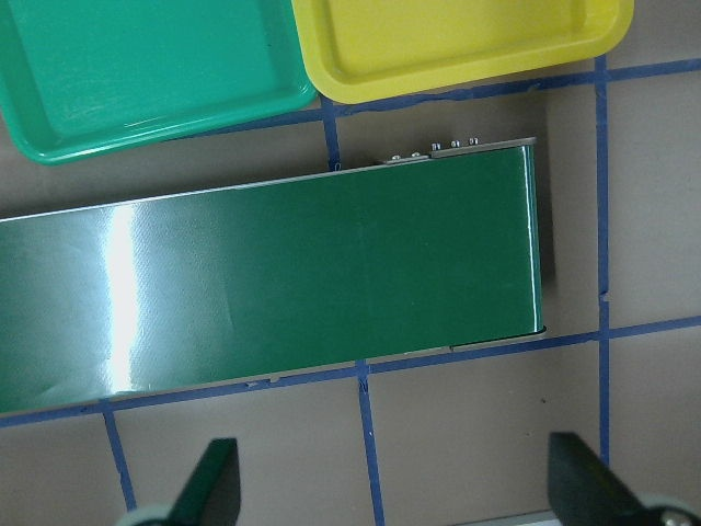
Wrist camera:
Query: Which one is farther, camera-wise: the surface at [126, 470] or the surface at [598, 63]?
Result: the surface at [126, 470]
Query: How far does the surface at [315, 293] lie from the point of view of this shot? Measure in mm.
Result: 393 mm
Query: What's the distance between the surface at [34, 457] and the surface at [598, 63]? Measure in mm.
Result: 630 mm
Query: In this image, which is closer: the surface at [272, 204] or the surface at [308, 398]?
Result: the surface at [272, 204]
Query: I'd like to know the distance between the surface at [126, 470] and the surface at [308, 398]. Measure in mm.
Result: 194 mm
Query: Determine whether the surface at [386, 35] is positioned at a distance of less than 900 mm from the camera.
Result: yep
